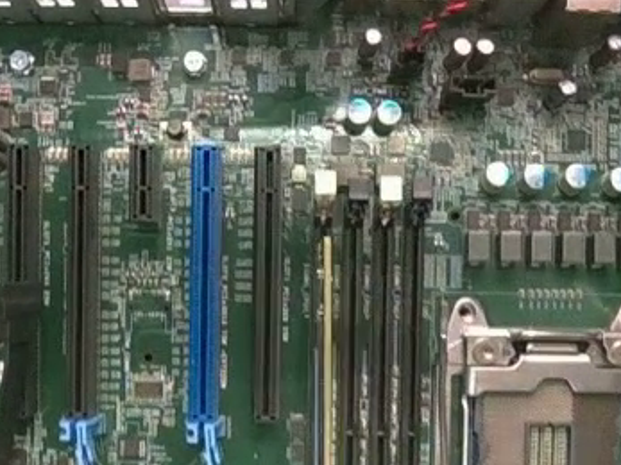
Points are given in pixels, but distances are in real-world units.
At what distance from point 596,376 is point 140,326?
0.507 feet

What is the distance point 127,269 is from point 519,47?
0.504ft

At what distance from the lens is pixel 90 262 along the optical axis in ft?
0.767

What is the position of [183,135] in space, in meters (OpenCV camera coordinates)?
(-0.043, -0.033, 0.243)

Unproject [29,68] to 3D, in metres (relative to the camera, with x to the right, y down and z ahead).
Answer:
(-0.096, -0.055, 0.243)

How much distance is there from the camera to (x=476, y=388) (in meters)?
0.232

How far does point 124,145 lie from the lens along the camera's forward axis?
0.796ft

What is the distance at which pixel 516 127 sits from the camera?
248 millimetres

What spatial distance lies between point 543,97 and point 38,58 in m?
0.173

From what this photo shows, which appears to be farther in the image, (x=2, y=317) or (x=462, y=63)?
(x=462, y=63)

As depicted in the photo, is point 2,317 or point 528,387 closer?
point 2,317

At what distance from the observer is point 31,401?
0.748ft

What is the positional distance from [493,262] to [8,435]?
0.561 ft

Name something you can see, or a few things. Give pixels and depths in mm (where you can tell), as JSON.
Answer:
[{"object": "empty CPU socket", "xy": [550, 451], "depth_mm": 235}, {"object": "ram", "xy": [328, 381]}]

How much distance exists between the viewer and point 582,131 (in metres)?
0.248

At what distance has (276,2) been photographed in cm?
23.2

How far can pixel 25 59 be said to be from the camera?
24.3 centimetres
